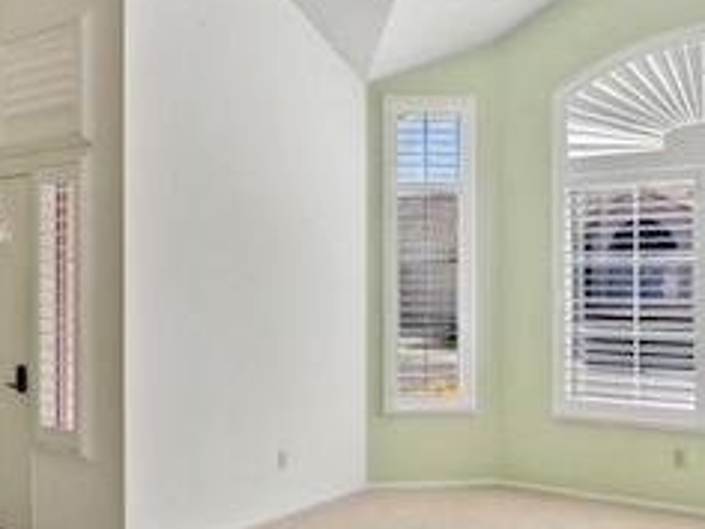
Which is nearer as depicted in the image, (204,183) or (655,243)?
(204,183)

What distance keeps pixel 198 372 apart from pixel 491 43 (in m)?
3.23

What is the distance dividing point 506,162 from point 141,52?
113 inches

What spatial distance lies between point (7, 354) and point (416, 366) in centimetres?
278

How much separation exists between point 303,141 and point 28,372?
2.19 m

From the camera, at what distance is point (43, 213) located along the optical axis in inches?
175

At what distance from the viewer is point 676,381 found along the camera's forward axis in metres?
5.61

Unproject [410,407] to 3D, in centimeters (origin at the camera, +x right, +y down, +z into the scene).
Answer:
(37, 101, 603)

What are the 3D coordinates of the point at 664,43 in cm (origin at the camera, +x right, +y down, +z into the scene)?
(189, -136, 567)

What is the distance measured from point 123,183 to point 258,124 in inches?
45.7

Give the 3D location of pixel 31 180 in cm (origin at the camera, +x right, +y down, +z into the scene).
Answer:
(-176, -45, 453)

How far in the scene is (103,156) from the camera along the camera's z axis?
4.21 metres

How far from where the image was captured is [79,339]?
4.24 m

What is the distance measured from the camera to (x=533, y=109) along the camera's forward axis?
609 centimetres

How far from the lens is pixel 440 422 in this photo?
6.08 metres

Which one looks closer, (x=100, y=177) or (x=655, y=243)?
(x=100, y=177)

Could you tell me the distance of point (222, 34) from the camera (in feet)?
15.8

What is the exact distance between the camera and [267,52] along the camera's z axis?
5.14m

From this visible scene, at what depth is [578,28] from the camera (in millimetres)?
5967

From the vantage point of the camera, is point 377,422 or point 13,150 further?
point 377,422

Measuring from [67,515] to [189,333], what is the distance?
114 cm
